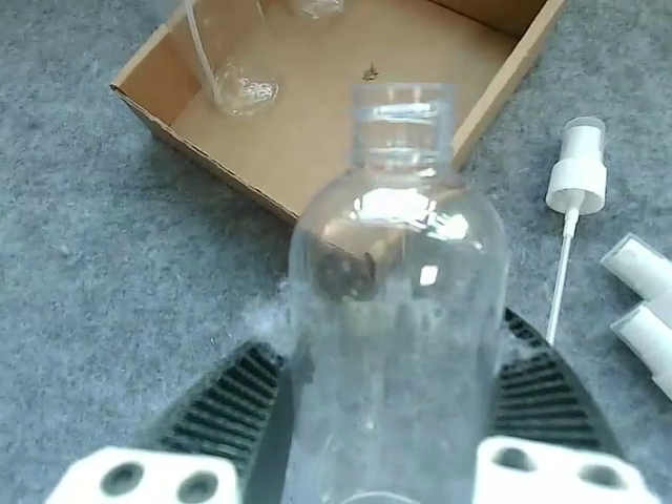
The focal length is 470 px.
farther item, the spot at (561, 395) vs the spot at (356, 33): the spot at (356, 33)
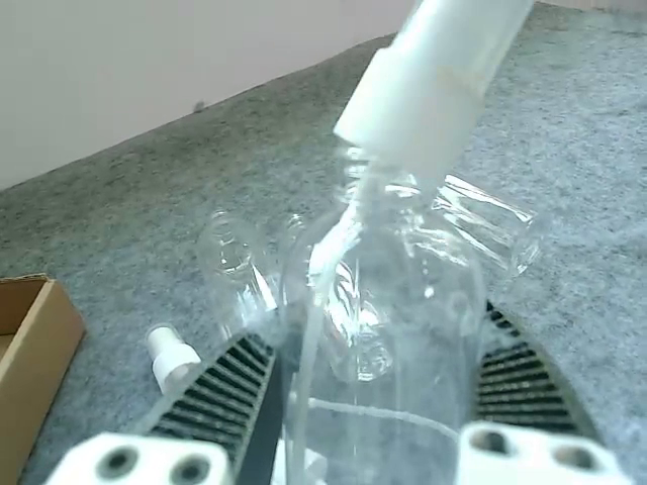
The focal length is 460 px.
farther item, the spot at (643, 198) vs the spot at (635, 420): the spot at (643, 198)
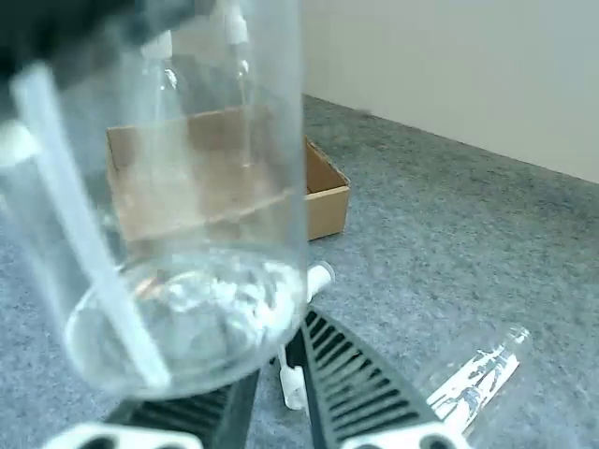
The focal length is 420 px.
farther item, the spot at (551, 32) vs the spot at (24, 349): the spot at (551, 32)
